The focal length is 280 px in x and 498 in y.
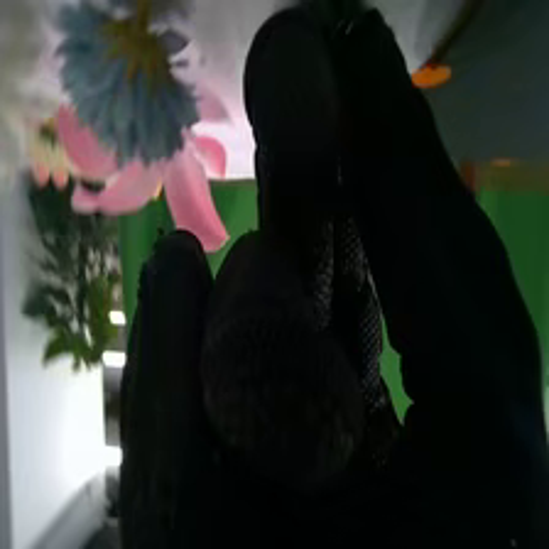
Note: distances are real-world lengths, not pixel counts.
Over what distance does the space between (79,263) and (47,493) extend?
1204mm

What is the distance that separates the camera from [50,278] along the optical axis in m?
2.469

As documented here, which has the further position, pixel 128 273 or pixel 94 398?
pixel 94 398

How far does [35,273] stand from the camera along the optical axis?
7.871ft

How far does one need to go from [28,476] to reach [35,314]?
0.777 m

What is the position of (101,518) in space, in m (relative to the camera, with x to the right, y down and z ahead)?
(-1.905, 1.502, 2.978)

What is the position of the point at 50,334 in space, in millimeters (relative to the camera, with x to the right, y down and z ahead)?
(-2069, 318, 2500)

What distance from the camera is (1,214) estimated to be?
7.223 feet

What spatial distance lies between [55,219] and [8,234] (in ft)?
1.020

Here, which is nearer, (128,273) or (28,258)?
(128,273)

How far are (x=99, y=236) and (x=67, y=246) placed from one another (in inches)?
10.15

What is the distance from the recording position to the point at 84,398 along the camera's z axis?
9.338ft

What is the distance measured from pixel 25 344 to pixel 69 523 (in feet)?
3.536

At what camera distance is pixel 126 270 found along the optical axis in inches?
53.73

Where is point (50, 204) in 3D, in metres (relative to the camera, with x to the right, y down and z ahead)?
(-2.022, -0.340, 2.443)

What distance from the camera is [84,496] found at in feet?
9.298

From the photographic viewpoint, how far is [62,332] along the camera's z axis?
2.525m

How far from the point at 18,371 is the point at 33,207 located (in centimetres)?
79.1

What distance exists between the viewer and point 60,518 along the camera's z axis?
2.591 metres

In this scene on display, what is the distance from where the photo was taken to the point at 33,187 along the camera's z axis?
7.792ft
